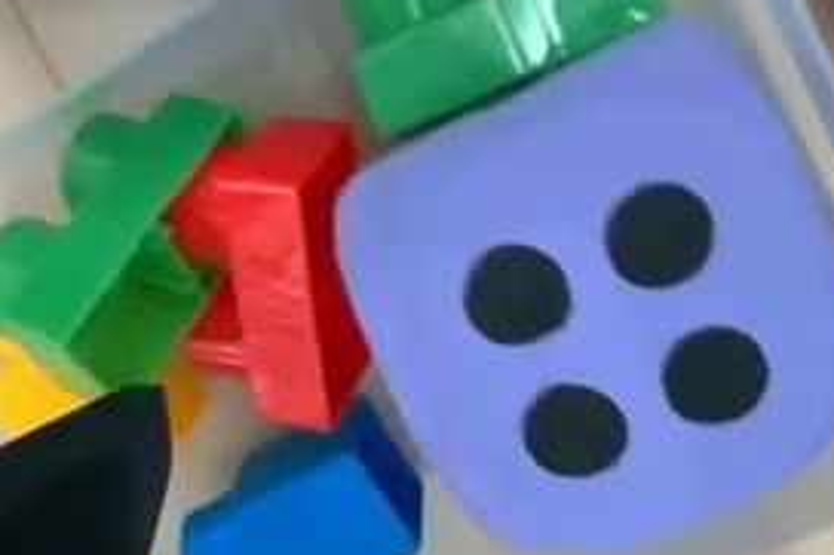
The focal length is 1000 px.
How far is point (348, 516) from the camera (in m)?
0.232
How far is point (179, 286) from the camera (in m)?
0.211
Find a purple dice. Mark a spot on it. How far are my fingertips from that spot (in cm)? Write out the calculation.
Where the fingertips would meet: at (537, 431), depth ~ 10.9 cm
Purple dice: at (593, 256), depth ~ 16.2 cm
Forward = object depth - fingertip depth = 16.2 - 10.9 = 5.3 cm
Right of the fingertips ~ 1.4 cm
Down from the fingertips ~ -1.9 cm
Distance = sqrt(forward**2 + right**2 + down**2) = sqrt(5.3**2 + 1.4**2 + (-1.9)**2) = 5.8 cm
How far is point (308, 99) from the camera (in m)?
0.243
